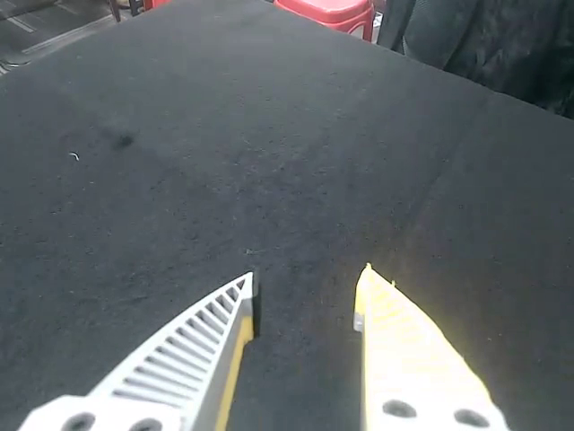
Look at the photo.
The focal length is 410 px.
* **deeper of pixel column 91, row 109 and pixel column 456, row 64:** Pixel column 456, row 64.
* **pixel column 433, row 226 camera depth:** 30.9 centimeters.
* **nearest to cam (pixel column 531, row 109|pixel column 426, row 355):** Pixel column 426, row 355.
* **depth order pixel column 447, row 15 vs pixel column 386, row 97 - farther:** Pixel column 447, row 15.
